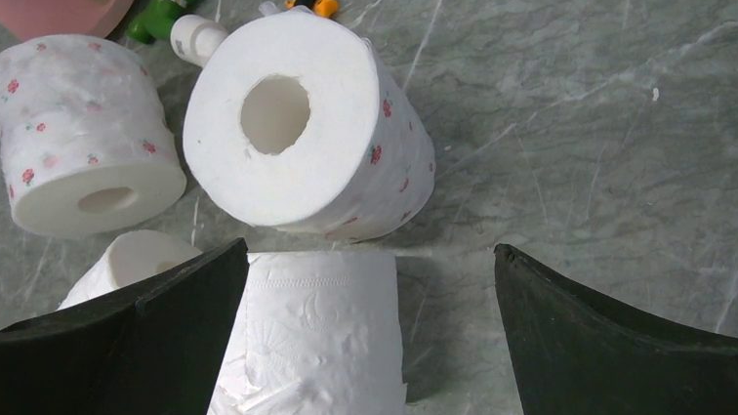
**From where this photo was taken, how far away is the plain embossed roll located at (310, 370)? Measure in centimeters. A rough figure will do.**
Maybe 19 centimetres.

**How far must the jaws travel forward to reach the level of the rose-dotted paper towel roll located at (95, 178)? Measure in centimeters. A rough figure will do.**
About 11 centimetres.

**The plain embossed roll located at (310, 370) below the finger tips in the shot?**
Yes.

